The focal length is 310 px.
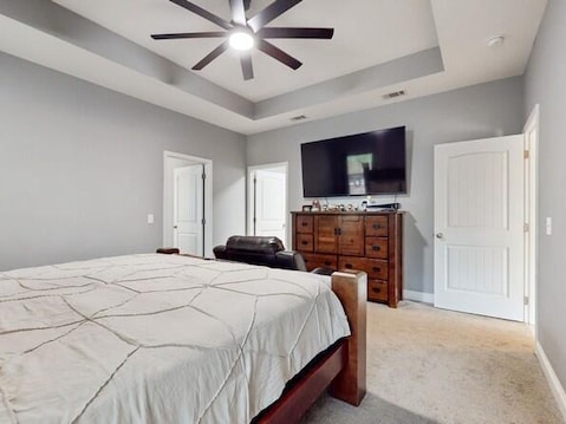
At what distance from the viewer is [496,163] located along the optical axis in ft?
11.4

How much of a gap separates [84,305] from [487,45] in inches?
146

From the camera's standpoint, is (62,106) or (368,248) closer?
(62,106)

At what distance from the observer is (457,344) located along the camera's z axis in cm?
278

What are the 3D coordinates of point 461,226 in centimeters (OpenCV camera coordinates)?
(202, 16, 368)

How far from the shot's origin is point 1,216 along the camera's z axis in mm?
2644

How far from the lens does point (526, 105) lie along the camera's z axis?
3.35 m

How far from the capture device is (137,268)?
6.67 feet

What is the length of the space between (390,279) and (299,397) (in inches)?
107

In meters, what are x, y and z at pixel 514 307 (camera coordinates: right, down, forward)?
(2.39, 1.00, 3.40)

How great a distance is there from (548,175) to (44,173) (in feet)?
14.3

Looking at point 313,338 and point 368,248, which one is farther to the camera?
point 368,248

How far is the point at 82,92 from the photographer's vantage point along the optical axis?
10.7ft

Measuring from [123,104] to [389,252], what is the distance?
3.75m

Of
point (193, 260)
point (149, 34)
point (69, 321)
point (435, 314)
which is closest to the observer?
point (69, 321)

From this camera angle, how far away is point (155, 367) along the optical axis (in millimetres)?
801

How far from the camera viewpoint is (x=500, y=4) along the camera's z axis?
2.39 meters

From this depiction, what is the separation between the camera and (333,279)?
183 centimetres

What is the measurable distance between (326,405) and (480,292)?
2618 millimetres

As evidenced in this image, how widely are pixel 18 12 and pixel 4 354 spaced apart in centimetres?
277

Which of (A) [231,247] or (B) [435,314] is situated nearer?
(A) [231,247]

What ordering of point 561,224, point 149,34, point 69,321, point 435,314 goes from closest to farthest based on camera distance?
point 69,321 → point 561,224 → point 149,34 → point 435,314

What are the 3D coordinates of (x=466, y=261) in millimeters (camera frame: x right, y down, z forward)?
(2062, 565, 3663)
